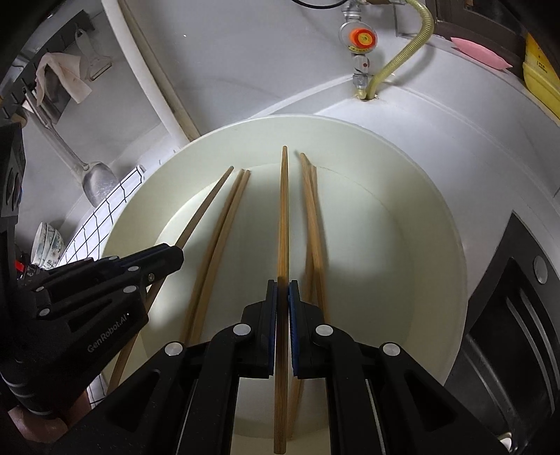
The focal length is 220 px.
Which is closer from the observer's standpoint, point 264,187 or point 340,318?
point 340,318

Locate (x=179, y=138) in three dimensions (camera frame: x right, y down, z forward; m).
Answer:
(-0.125, -0.122, 0.222)

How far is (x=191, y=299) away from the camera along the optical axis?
173mm

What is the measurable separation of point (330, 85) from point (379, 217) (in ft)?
0.863

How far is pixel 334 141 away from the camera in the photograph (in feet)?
0.586

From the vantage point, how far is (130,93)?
0.302 meters

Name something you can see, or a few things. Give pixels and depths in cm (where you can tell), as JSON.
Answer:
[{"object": "bowl", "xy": [437, 227], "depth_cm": 11.0}, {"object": "chopstick", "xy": [206, 207], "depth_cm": 21.7}, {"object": "stove", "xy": [518, 315]}]

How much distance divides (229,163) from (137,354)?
8.99 inches

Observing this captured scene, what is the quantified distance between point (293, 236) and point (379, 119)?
25.6 centimetres

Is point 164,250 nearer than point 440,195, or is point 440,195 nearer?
point 440,195

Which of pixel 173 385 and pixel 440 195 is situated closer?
pixel 173 385

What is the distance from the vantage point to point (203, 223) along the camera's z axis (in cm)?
21.5

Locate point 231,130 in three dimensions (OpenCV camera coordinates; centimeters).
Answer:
(-5.1, -11.2, 19.9)

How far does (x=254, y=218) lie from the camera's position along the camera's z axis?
20.1cm

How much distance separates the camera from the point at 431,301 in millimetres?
108

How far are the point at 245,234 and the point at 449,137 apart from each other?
1.085 feet

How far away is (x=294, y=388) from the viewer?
0.405 feet

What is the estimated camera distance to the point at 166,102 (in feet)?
0.586
